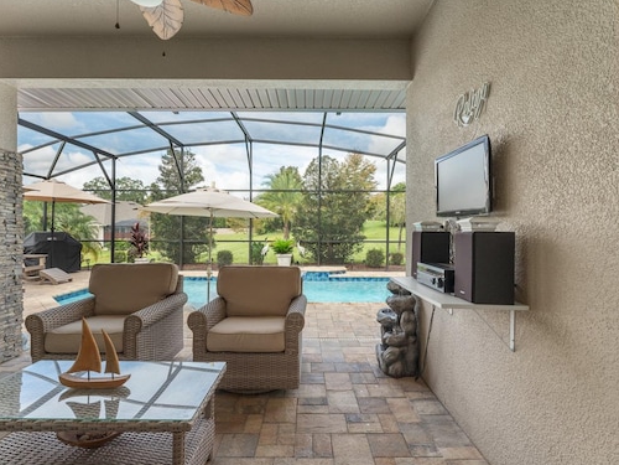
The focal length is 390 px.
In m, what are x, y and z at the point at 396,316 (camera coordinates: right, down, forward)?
(0.80, 0.77, 3.61)

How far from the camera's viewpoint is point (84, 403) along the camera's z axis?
1.87 metres

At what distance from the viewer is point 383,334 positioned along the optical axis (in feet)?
12.2

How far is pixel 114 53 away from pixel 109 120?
16.5 ft

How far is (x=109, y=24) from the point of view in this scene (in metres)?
3.63

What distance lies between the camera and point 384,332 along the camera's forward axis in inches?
146

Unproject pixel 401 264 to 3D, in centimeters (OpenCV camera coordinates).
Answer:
(257, 89, 1099)

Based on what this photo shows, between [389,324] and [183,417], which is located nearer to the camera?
[183,417]

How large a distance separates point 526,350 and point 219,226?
1040 centimetres

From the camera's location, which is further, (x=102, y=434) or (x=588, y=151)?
(x=102, y=434)

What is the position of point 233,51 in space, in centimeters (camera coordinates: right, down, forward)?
(-75, -177, 385)

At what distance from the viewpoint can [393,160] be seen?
10188 mm

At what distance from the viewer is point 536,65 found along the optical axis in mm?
1782

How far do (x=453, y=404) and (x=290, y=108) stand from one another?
417 centimetres

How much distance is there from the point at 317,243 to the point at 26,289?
666 centimetres

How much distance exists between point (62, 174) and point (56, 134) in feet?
10.7

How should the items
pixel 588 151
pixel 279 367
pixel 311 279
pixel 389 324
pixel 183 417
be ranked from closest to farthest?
pixel 588 151
pixel 183 417
pixel 279 367
pixel 389 324
pixel 311 279

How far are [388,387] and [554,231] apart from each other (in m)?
2.12

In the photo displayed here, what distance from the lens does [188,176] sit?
11199mm

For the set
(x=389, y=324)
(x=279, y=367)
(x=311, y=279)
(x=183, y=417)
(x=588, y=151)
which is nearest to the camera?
(x=588, y=151)

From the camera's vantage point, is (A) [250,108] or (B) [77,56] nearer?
(B) [77,56]

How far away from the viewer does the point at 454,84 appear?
274 centimetres

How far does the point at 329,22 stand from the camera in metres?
3.56
